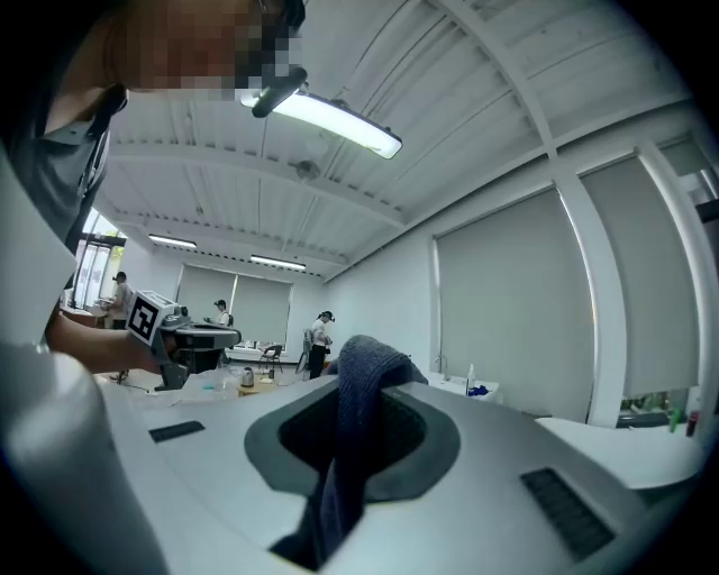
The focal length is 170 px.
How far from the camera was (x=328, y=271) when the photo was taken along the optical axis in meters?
4.716

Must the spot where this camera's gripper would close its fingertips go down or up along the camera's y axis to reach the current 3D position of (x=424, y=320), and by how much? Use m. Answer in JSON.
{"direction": "down", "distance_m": 0.297}

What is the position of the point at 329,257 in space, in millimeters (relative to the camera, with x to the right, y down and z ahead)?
(-641, -719, 3546)

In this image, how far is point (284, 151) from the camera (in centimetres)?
132.7

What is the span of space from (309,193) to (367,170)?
819 mm

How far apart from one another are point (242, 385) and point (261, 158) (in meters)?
2.492

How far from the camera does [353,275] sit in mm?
3725

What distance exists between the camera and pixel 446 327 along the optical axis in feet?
6.044

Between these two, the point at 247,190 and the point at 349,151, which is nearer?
the point at 349,151

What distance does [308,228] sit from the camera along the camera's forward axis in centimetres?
269.3

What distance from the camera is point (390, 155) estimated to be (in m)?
1.092

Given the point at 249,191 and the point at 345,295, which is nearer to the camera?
the point at 249,191

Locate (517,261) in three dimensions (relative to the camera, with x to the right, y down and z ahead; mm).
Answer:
(1461, -282, 1229)

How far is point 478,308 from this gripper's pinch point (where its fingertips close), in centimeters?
189.0

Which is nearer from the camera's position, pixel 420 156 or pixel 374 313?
pixel 420 156

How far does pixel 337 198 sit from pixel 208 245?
3721mm

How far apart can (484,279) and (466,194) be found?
38.62 inches

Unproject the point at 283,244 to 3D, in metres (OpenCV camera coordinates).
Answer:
(-1.433, -0.890, 2.980)

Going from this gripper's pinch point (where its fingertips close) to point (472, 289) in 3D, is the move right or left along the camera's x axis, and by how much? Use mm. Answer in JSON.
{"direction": "right", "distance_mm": 1209}

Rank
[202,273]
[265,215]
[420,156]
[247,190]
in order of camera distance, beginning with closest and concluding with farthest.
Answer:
[420,156] < [247,190] < [265,215] < [202,273]

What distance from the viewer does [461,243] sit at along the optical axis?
1796mm

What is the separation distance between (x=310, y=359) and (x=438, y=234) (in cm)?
294.5

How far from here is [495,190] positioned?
1311 mm

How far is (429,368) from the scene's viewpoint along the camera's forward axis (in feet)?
5.732

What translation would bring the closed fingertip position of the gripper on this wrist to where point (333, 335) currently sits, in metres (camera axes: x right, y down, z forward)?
(-0.671, 1.061, 4.101)

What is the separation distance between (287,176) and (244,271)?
3702 millimetres

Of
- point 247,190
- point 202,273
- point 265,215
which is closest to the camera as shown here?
point 247,190
